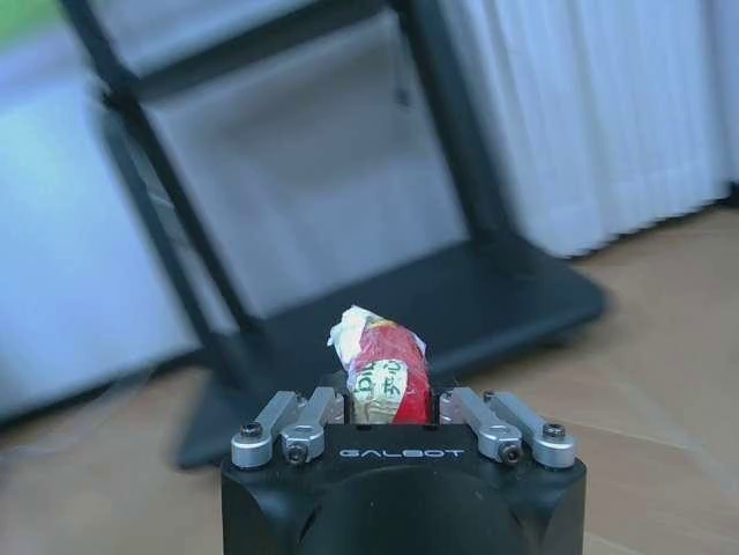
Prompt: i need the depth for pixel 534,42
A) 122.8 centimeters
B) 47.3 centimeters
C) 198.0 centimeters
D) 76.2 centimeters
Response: D

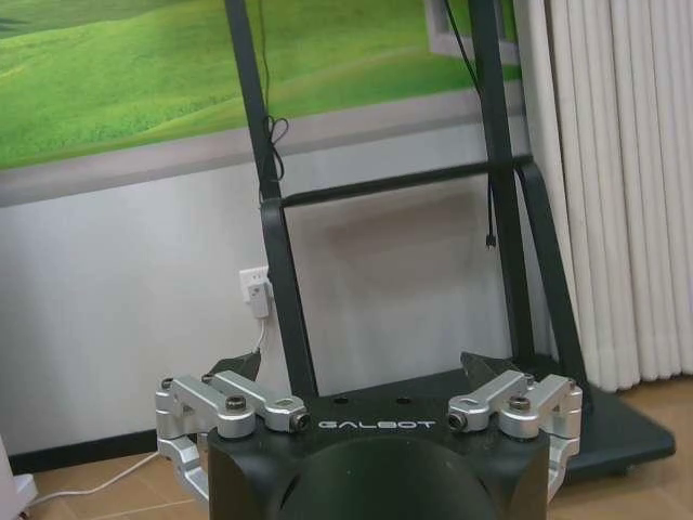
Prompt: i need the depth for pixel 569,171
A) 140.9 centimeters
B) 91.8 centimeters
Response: B

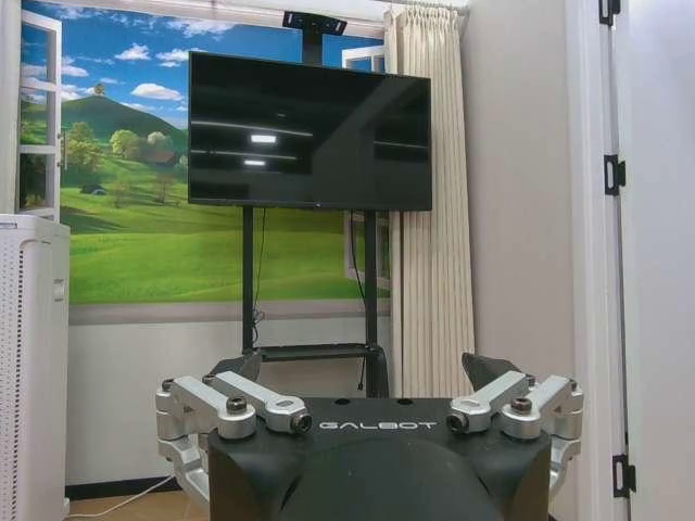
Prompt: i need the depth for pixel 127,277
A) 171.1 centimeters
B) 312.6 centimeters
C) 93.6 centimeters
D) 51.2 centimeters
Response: A

